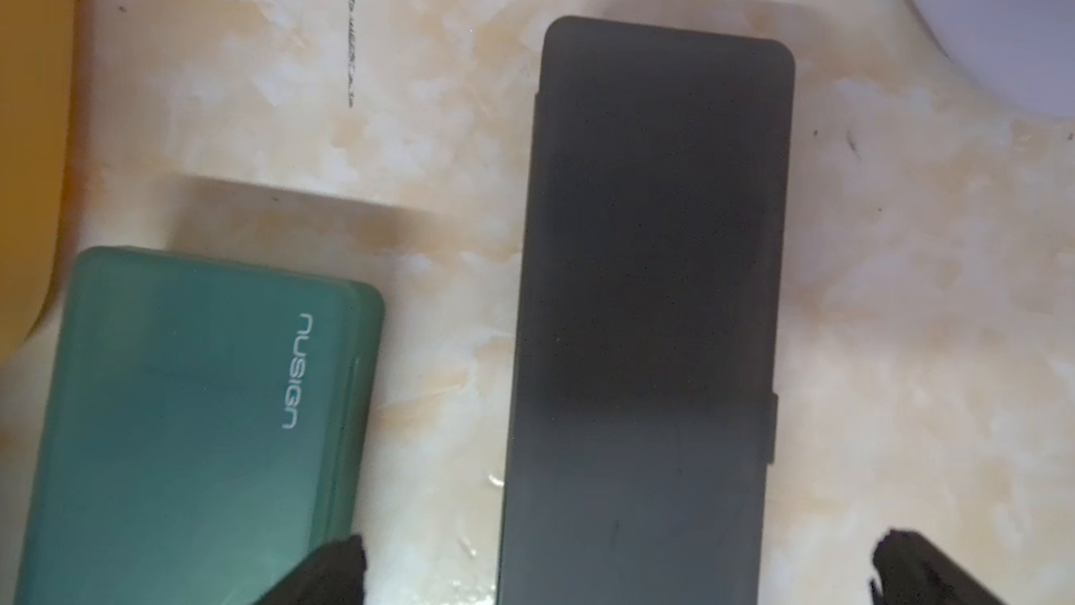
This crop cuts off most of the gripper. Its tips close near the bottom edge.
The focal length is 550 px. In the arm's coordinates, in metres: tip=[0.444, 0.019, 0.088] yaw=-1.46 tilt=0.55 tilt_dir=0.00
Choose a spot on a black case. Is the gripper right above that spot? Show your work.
Black case: at (639, 453)
Going straight down, the gripper lands at: (604, 495)
Error right in the image ≈ 0.009 m
Error up in the image ≈ 0.010 m
Image right, in the arm's axes = (cos(yaw), sin(yaw)) = (cos(-1.46), sin(-1.46)) = (0.111, -0.994)
Image up, in the arm's axes = (-sin(yaw), cos(yaw)) = (0.994, 0.111)
Move = error right · image right + error up · image up = 0.009 · (0.111, -0.994) + 0.010 · (0.994, 0.111) = (0.011, -0.008) m
Target = tip + move = (0.444, 0.019) + (0.011, -0.008) = (0.455, 0.011) m
Distance to move = √(0.011² + (-0.008)²) = 0.014 m
Lined up (within 0.02 m)? 0.014 < 0.02, so yes
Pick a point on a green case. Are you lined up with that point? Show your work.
Green case: at (215, 362)
Going straight down, the gripper lands at: (604, 495)
Error right in the image ≈ -0.099 m
Error up in the image ≈ 0.032 m
Image right, in the arm's axes = (cos(yaw), sin(yaw)) = (cos(-1.46), sin(-1.46)) = (0.111, -0.994)
Image up, in the arm's axes = (-sin(yaw), cos(yaw)) = (0.994, 0.111)
Move = error right · image right + error up · image up = -0.099 · (0.111, -0.994) + 0.032 · (0.994, 0.111) = (0.021, 0.102) m
Target = tip + move = (0.444, 0.019) + (0.021, 0.102) = (0.465, 0.121) m
Distance to move = √(0.021² + 0.102²) = 0.104 m
Lined up (within 0.02 m)? 0.104 ≥ 0.02, so no
